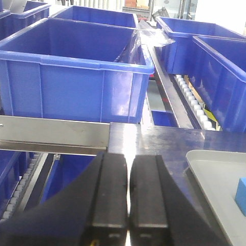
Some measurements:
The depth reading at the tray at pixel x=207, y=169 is 0.419 m.
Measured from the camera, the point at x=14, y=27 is 0.900 m away.
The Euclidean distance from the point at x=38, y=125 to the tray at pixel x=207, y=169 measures 0.380 m.
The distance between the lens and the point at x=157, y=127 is 0.575 m.
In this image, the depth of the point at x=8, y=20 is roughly 0.870 m.
